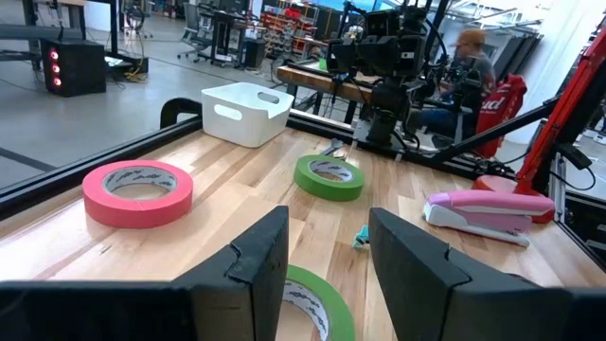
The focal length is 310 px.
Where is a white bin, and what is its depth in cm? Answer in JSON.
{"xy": [242, 118], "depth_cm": 58.3}
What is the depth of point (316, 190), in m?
0.489
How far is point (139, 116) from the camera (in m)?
2.879
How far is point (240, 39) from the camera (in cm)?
434.8
